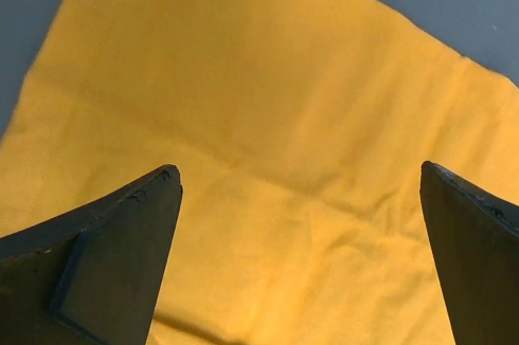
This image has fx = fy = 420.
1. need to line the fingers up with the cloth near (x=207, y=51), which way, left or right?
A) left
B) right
A
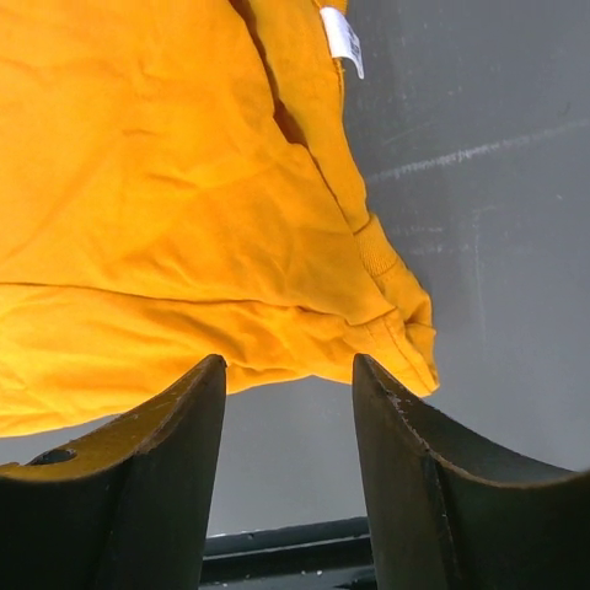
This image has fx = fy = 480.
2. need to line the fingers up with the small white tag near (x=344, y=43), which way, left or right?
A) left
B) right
B
